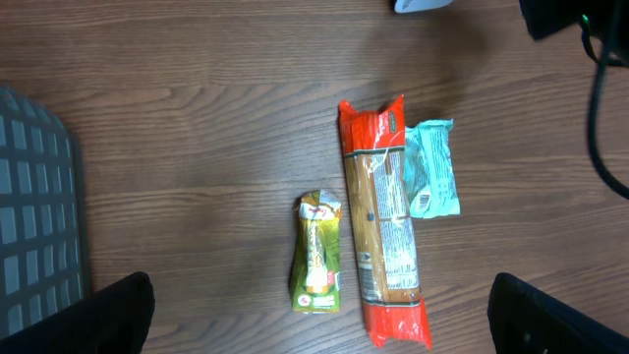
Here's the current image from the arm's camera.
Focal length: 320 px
forward fingertip travel left to the packet @ x=371, y=129 (metres): 0.288
the packet @ x=371, y=129 left/right of gripper: right
